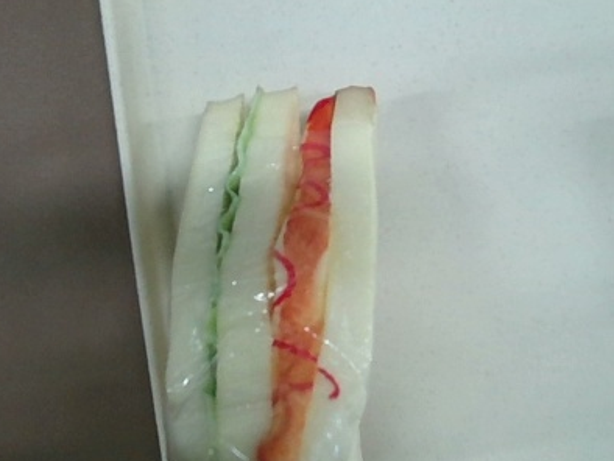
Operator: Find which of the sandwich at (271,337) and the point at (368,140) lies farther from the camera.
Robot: point at (368,140)
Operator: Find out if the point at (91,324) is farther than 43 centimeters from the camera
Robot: No.
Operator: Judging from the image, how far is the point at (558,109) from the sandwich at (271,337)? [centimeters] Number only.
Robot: 13.5
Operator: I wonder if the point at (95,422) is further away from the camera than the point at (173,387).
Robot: Yes.
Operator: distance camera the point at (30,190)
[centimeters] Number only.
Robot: 20.7
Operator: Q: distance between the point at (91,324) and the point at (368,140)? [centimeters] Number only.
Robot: 11.9
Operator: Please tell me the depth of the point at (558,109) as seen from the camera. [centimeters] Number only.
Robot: 20.2
